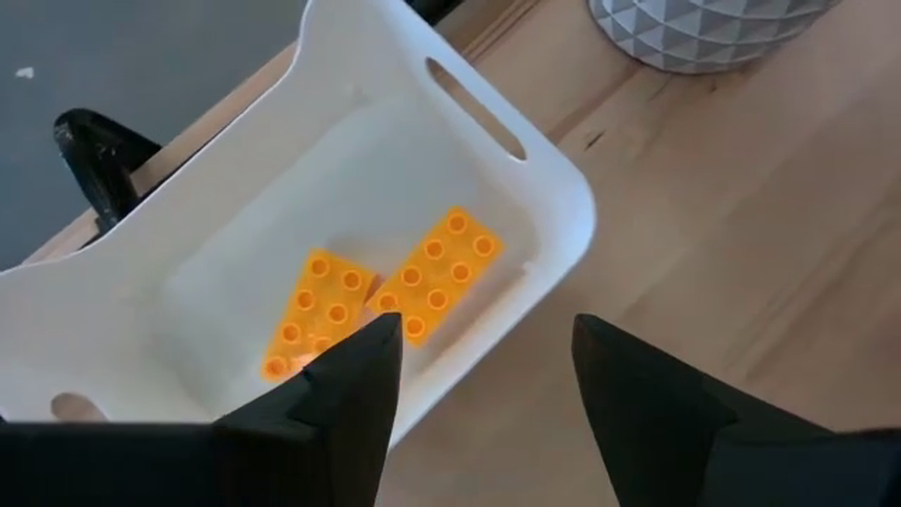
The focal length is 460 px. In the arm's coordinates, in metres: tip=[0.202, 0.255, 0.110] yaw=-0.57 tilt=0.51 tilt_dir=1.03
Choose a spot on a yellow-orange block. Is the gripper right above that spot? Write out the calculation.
Yellow-orange block: pixel (458, 251)
Going straight down, the gripper lands at: (486, 335)
Gap right in the image ≈ -0.009 m
Gap up in the image ≈ 0.038 m
Image right, in the arm's axes = (cos(yaw), sin(yaw)) = (cos(-0.57), sin(-0.57)) = (0.842, -0.540)
Image up, in the arm's axes = (-sin(yaw), cos(yaw)) = (0.540, 0.842)
Move = gap right × image right + gap up × image up = -0.009 × (0.842, -0.540) + 0.038 × (0.540, 0.842) = (0.013, 0.037) m
New position = tip + move = (0.202, 0.255) + (0.013, 0.037) = (0.215, 0.292) m
Length of the move = √(0.013² + 0.037²) = 0.039 m
Lined up (within 0.02 m)? 0.039 ≥ 0.02, so no
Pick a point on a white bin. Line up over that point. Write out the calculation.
White bin: pixel (138, 318)
Going straight down, the gripper lands at: (486, 335)
Gap right in the image ≈ -0.168 m
Gap up in the image ≈ 0.008 m
Image right, in the arm's axes = (cos(yaw), sin(yaw)) = (cos(-0.57), sin(-0.57)) = (0.842, -0.540)
Image up, in the arm's axes = (-sin(yaw), cos(yaw)) = (0.540, 0.842)
Move = gap right × image right + gap up × image up = -0.168 × (0.842, -0.540) + 0.008 × (0.540, 0.842) = (-0.137, 0.097) m
New position = tip + move = (0.202, 0.255) + (-0.137, 0.097) = (0.065, 0.352) m
Length of the move = √((-0.137)² + 0.097²) = 0.168 m
Already lined up (within 0.02 m)? 0.168 ≥ 0.02, so no
